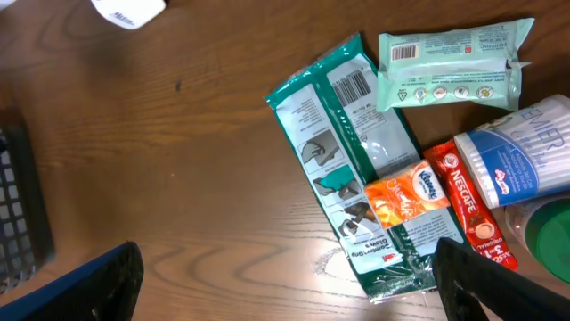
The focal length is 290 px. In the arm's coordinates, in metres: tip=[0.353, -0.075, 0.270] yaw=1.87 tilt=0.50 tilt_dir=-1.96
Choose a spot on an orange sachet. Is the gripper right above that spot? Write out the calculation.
Orange sachet: pixel (405, 191)
Where the gripper would land: (370, 164)
Error right in the picture ~ 0.039 m
Error up in the picture ~ -0.023 m
Picture right, in the arm's axes = (cos(yaw), sin(yaw)) = (cos(1.87), sin(1.87)) = (-0.295, 0.956)
Picture up, in the arm's axes = (-sin(yaw), cos(yaw)) = (-0.956, -0.295)
Move = error right * picture right + error up * picture up = 0.039 * (-0.295, 0.956) + (-0.023) * (-0.956, -0.295) = (0.010, 0.044) m
New position = tip + move = (0.353, -0.075) + (0.010, 0.044) = (0.363, -0.031) m
Distance to move = sqrt(0.010**2 + 0.044**2) = 0.045 m
Lined up (within 0.02 m)? 0.045 >= 0.02, so no
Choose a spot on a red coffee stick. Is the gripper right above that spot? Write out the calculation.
Red coffee stick: pixel (468, 205)
Where the gripper would land: (370, 164)
Error right in the picture ~ 0.102 m
Error up in the picture ~ -0.038 m
Picture right, in the arm's axes = (cos(yaw), sin(yaw)) = (cos(1.87), sin(1.87)) = (-0.295, 0.956)
Picture up, in the arm's axes = (-sin(yaw), cos(yaw)) = (-0.956, -0.295)
Move = error right * picture right + error up * picture up = 0.102 * (-0.295, 0.956) + (-0.038) * (-0.956, -0.295) = (0.006, 0.109) m
New position = tip + move = (0.353, -0.075) + (0.006, 0.109) = (0.359, 0.034) m
Distance to move = sqrt(0.006**2 + 0.109**2) = 0.109 m
Lined up (within 0.02 m)? 0.109 >= 0.02, so no
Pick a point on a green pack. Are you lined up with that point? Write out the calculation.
Green pack: pixel (356, 169)
Where the gripper would land: (370, 164)
Error right in the picture ~ -0.016 m
Error up in the picture ~ -0.008 m
Picture right, in the arm's axes = (cos(yaw), sin(yaw)) = (cos(1.87), sin(1.87)) = (-0.295, 0.956)
Picture up, in the arm's axes = (-sin(yaw), cos(yaw)) = (-0.956, -0.295)
Move = error right * picture right + error up * picture up = -0.016 * (-0.295, 0.956) + (-0.008) * (-0.956, -0.295) = (0.012, -0.013) m
New position = tip + move = (0.353, -0.075) + (0.012, -0.013) = (0.365, -0.088) m
Distance to move = sqrt(0.012**2 + (-0.013)**2) = 0.018 m
Lined up (within 0.02 m)? 0.018 < 0.02, so yes
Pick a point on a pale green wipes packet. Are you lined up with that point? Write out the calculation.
Pale green wipes packet: pixel (450, 71)
Where the gripper would land: (370, 164)
Error right in the picture ~ 0.074 m
Error up in the picture ~ 0.098 m
Picture right, in the arm's axes = (cos(yaw), sin(yaw)) = (cos(1.87), sin(1.87)) = (-0.295, 0.956)
Picture up, in the arm's axes = (-sin(yaw), cos(yaw)) = (-0.956, -0.295)
Move = error right * picture right + error up * picture up = 0.074 * (-0.295, 0.956) + 0.098 * (-0.956, -0.295) = (-0.116, 0.042) m
New position = tip + move = (0.353, -0.075) + (-0.116, 0.042) = (0.237, -0.033) m
Distance to move = sqrt((-0.116)**2 + 0.042**2) = 0.123 m
Lined up (within 0.02 m)? 0.123 >= 0.02, so no
